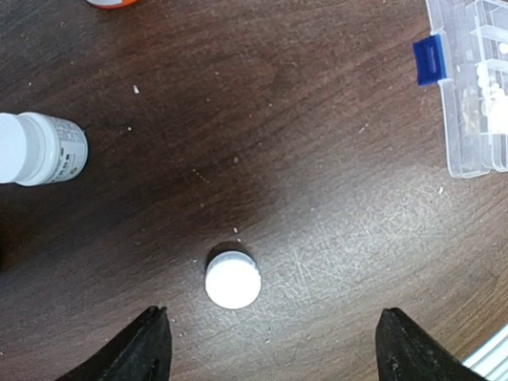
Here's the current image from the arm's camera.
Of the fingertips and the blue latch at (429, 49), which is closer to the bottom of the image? The fingertips are nearer the bottom of the image than the blue latch at (429, 49).
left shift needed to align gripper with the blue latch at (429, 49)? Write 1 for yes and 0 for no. 0
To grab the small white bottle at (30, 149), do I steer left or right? Left for the small white bottle at (30, 149).
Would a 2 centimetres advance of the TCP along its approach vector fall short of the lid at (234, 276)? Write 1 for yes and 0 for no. 1
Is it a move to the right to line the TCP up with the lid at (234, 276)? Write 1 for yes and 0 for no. 0
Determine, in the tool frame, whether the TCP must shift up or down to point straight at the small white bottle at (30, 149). You'd move up.
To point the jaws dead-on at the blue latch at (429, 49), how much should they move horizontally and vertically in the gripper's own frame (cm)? Move the gripper 8.3 centimetres to the right and 7.9 centimetres up.
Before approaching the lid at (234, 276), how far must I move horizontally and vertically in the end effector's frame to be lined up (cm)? Aligning the claw with the lid at (234, 276) in the tool frame takes 2.1 centimetres to the left and 3.3 centimetres down.
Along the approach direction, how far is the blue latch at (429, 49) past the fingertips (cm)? The blue latch at (429, 49) is 10.0 centimetres ahead.
